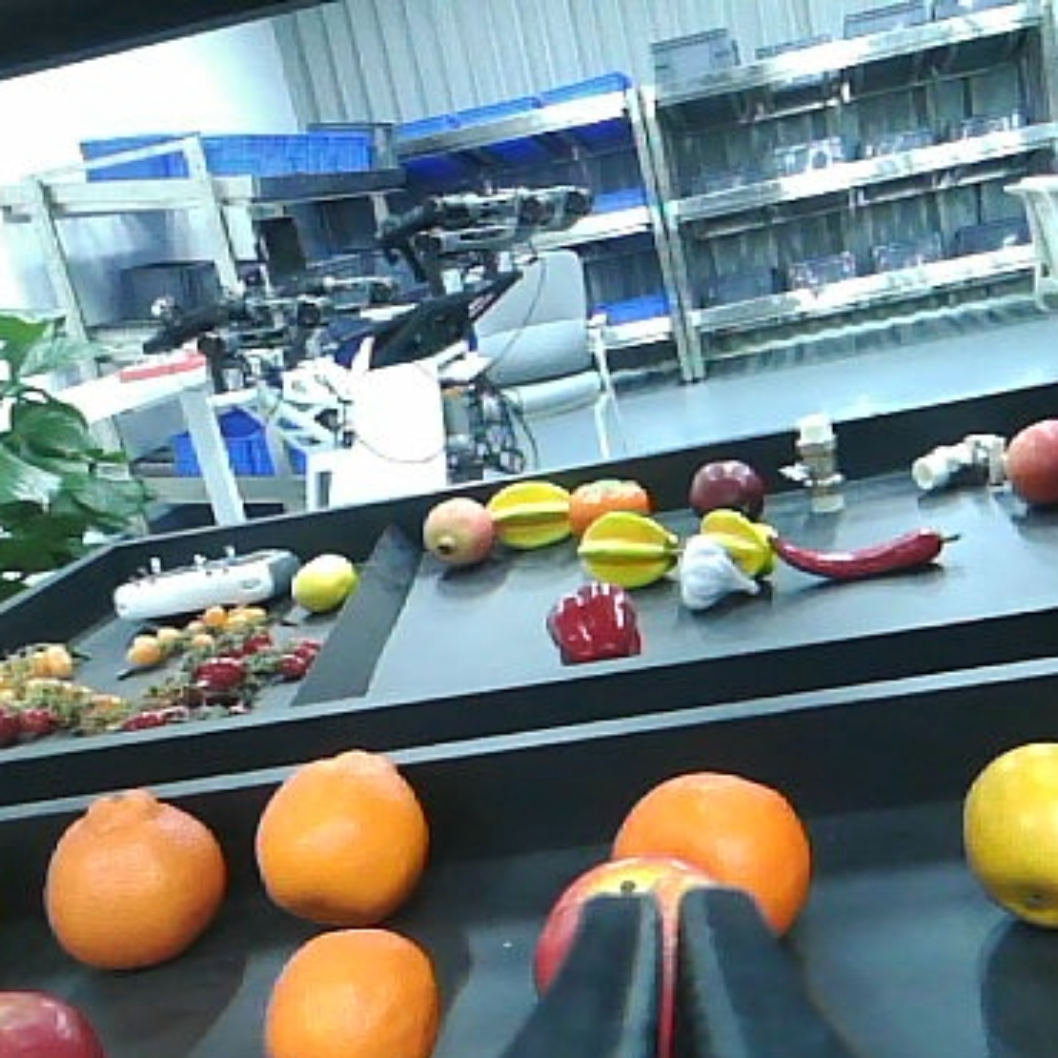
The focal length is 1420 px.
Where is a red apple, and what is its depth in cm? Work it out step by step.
Location: (1047, 456)
Opposite edges: (1044, 422), (1057, 501)
Apparent size = √((1057 − 1044)² + (501 − 422)²) = 80 px
True size ≈ 7.4 cm
Depth = focal length × true size ÷ apparent size = 1420 × 7.4 ÷ 80 = 131.3 cm
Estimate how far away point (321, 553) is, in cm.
169.0
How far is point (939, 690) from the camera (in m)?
0.800
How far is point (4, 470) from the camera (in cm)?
248.5
